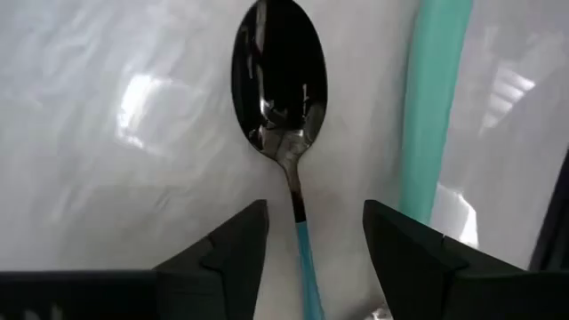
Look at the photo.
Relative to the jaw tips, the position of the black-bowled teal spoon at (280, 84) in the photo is higher.
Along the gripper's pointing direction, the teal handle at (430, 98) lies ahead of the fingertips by 1.7cm.
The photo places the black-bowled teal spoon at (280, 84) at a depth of 10.0cm.
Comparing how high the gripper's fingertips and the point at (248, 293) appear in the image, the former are higher.
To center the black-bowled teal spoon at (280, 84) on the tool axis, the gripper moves 1.2cm left and 4.7cm up.
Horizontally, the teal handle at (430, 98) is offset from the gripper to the right.
